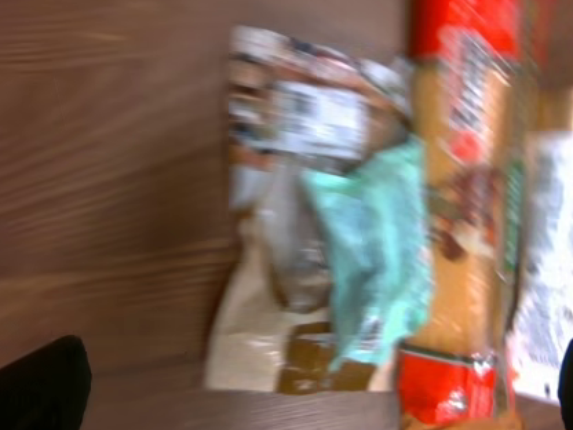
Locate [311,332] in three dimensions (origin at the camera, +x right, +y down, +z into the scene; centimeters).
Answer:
(1.6, 7.3, 27.8)

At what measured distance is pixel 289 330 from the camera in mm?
278

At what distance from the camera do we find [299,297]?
0.890 feet

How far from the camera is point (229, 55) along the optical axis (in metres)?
0.29

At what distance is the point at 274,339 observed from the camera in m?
0.28

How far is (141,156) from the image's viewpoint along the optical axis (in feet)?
0.96

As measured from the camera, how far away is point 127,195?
11.66 inches

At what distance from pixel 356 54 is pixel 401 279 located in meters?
0.15

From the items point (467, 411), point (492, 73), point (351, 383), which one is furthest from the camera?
point (351, 383)

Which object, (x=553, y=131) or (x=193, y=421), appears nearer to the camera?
(x=553, y=131)

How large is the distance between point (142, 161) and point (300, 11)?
14.0 centimetres

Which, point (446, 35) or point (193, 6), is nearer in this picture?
point (446, 35)

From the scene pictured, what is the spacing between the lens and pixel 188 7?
28.1 centimetres

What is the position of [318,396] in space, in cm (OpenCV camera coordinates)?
(2.4, 12.9, 32.1)

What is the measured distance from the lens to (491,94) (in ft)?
0.81

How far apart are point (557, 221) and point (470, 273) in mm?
70

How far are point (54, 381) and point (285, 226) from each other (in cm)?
18.5

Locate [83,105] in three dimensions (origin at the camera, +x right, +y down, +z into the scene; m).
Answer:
(-0.127, -0.069, 0.287)

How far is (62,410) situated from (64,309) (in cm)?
24.0

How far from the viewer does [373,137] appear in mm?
263

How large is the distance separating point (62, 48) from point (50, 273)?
142 millimetres

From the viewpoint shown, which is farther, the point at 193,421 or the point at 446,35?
the point at 193,421

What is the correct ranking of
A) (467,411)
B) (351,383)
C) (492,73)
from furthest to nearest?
(351,383) → (467,411) → (492,73)
